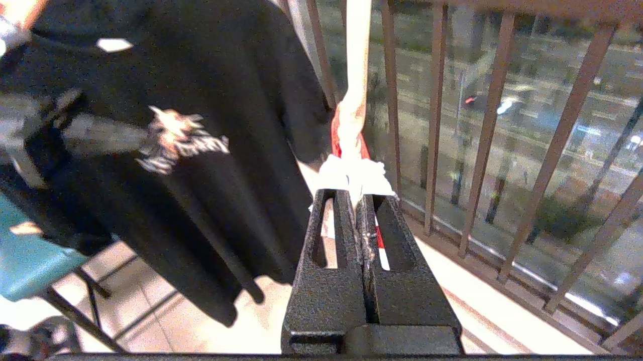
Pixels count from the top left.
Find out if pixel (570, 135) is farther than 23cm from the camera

yes

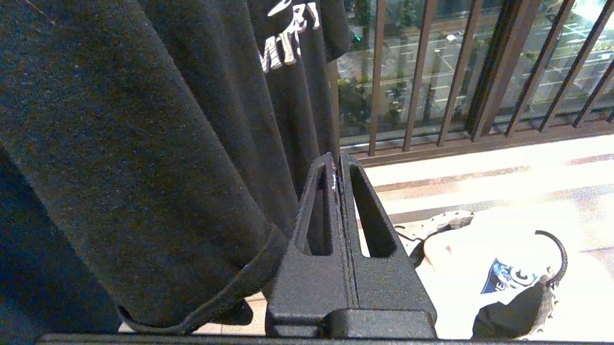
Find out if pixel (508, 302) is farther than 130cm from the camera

no

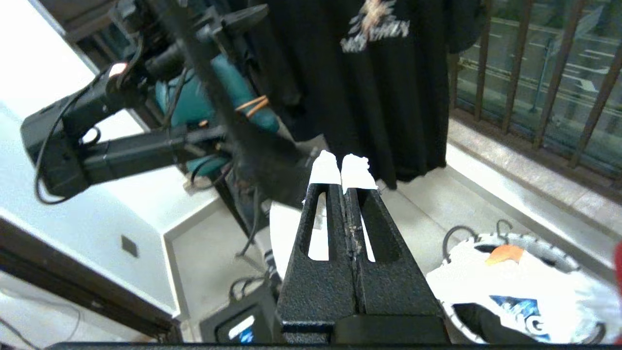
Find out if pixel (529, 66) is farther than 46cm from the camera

yes

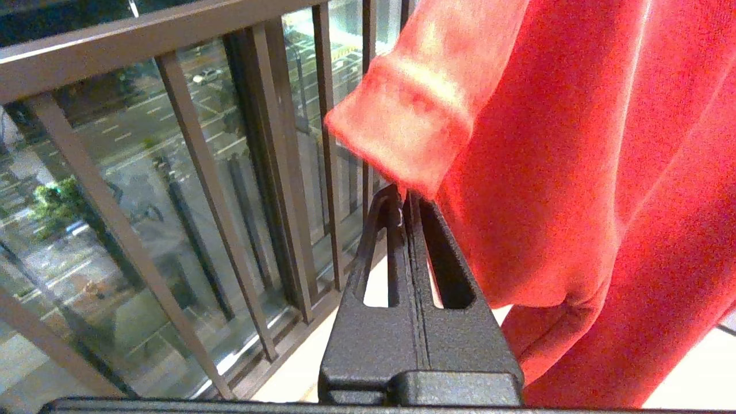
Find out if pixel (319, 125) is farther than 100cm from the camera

no

